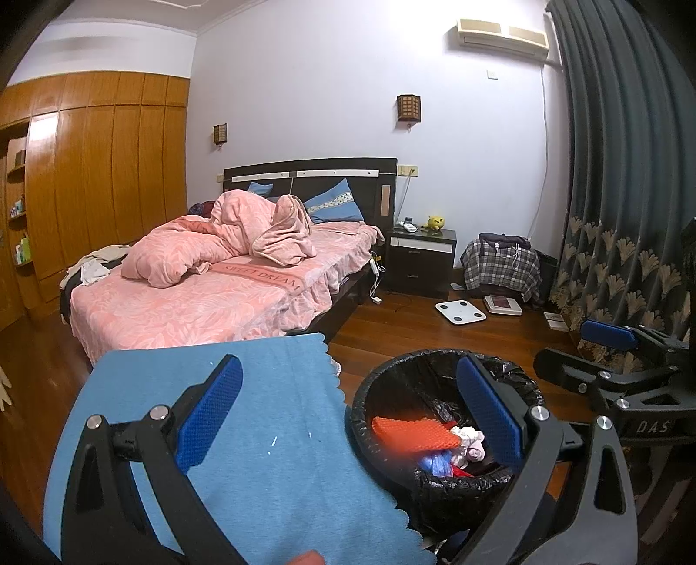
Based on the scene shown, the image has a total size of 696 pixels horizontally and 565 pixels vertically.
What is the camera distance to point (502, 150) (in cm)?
170.1

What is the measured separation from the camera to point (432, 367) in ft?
1.727

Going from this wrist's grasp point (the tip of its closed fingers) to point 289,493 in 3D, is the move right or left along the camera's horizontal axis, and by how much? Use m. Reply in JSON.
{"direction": "left", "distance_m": 0.078}

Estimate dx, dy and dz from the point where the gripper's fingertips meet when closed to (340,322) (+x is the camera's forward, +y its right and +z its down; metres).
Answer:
(1.416, -0.056, 0.174)

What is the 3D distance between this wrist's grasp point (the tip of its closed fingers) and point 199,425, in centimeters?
7.8

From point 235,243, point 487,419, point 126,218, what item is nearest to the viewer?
point 487,419

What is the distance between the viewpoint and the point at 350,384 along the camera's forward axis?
115.7cm

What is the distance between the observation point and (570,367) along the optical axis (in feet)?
0.334

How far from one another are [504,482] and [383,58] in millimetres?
2734

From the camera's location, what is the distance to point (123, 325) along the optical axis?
647mm

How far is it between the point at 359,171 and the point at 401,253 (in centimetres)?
83.0

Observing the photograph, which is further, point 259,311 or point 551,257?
point 551,257

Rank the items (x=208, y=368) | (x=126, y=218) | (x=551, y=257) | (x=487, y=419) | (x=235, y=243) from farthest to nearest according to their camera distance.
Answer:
(x=126, y=218), (x=551, y=257), (x=235, y=243), (x=208, y=368), (x=487, y=419)

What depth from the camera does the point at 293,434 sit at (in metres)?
0.358

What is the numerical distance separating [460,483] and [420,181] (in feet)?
7.126

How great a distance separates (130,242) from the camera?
7.784 feet

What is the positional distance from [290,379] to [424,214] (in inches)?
77.38

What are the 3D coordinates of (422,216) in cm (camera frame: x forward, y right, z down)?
(213.6, 60.3, -58.6)

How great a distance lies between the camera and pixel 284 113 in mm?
2226

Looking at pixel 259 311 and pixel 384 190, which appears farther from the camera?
pixel 384 190

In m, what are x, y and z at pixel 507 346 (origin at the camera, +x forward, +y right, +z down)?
(1.363, 0.935, 0.356)

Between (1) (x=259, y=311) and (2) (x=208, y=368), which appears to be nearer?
(2) (x=208, y=368)

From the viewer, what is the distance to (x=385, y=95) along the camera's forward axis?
1867mm

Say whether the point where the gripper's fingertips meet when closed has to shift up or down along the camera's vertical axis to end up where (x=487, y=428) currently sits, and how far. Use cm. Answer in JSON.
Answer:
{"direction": "down", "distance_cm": 1.8}

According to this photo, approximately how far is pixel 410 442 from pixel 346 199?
1962mm

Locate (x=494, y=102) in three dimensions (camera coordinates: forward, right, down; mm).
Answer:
(1570, 1187, -1507)

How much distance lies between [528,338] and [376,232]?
1361mm
